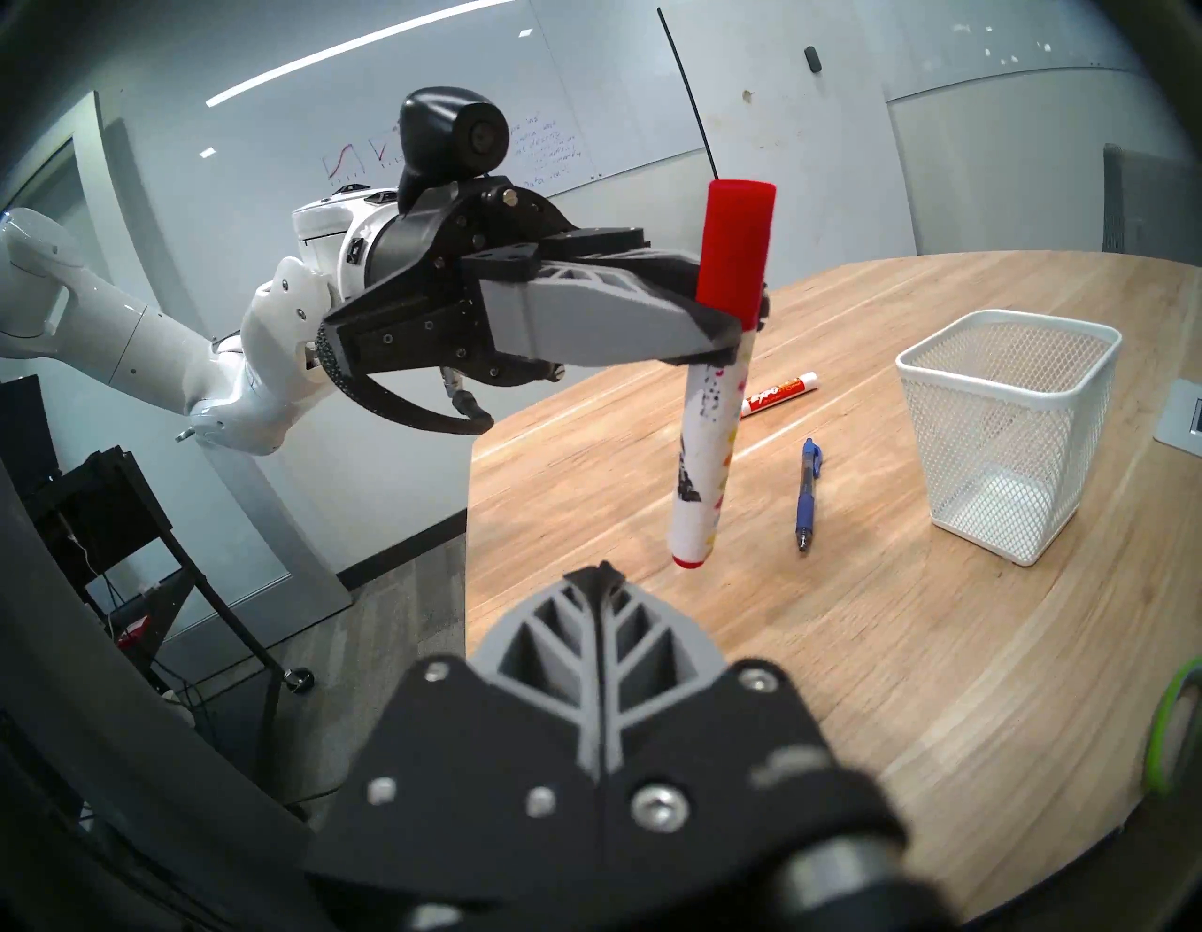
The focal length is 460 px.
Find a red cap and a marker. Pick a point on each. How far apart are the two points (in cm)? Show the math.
Red cap: pixel (740, 205), depth: about 10.4 cm
Marker: pixel (803, 383), depth: about 47.6 cm
Gap in the image plane: about 18.9 cm
Depth gap = 47.6 - 10.4 = 37.2 cm
Distance = sqrt(gap in the image plane^2 + depth gap^2) = sqrt(18.9^2 + 37.2^2) = 41.7 cm
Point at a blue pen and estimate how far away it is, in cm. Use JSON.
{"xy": [811, 454], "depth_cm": 36.5}
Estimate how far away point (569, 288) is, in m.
0.126
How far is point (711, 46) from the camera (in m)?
1.639
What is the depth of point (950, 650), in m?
0.192
